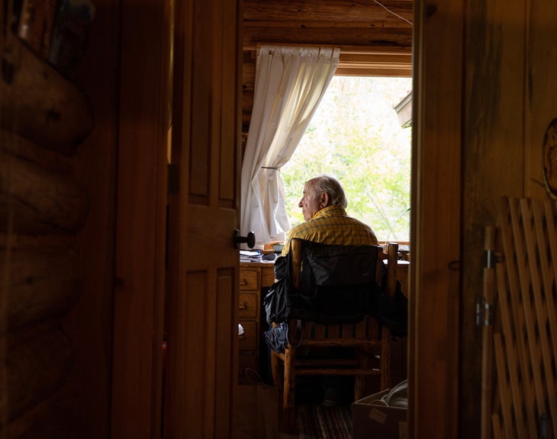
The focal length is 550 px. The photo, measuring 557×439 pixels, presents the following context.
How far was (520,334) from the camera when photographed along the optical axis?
151 cm

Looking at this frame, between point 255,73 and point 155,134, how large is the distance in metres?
2.83

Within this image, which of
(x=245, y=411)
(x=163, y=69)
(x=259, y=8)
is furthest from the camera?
(x=259, y=8)

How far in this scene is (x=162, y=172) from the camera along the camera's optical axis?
140cm

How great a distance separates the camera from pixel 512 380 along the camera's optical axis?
1.48 metres

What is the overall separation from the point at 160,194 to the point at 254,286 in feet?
6.83

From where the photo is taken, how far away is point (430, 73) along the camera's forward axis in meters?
1.56

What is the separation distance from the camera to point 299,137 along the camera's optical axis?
413 cm

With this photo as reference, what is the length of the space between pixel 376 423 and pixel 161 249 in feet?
3.86

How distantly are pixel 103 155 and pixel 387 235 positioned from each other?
12.2 feet

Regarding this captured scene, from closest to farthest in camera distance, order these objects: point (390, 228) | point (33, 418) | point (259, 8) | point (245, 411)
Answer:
point (33, 418)
point (245, 411)
point (259, 8)
point (390, 228)

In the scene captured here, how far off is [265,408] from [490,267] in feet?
4.25

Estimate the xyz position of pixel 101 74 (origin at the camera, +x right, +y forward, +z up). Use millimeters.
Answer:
(-457, 1414, 376)

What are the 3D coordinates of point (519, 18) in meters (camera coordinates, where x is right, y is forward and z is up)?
(0.69, 1.58, 0.58)

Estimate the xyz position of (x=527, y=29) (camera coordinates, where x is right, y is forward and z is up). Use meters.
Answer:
(0.72, 1.58, 0.55)

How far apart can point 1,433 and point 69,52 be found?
32.1 inches

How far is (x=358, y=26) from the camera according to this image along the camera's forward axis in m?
4.09

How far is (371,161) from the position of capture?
5.20m

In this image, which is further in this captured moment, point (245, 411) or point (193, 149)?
point (245, 411)

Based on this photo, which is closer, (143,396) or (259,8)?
(143,396)

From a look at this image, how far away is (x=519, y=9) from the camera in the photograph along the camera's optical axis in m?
1.58

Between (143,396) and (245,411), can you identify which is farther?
(245,411)

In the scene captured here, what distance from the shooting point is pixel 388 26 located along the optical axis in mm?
4090
